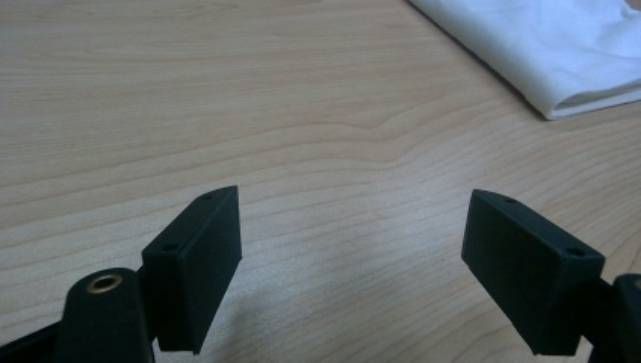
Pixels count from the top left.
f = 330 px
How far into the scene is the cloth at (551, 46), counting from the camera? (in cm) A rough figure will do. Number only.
22
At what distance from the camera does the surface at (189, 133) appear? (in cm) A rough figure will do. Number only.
16
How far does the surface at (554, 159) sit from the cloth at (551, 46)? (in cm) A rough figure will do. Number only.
9
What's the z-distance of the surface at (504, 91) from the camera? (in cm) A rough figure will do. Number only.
22
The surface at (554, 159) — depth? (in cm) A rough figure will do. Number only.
18
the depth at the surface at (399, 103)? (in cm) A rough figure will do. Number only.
19
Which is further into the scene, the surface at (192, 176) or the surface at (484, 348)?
surface at (192, 176)
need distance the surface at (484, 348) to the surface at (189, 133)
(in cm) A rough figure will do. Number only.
15
